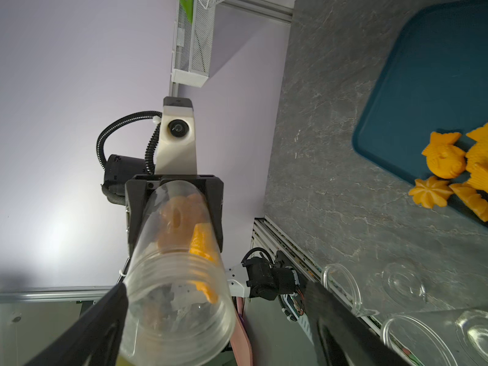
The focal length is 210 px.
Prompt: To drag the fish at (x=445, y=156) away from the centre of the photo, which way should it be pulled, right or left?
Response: Right.

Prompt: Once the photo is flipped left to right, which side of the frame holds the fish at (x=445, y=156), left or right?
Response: Left.

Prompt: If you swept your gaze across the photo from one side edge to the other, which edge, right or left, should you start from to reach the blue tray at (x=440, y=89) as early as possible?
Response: Right.

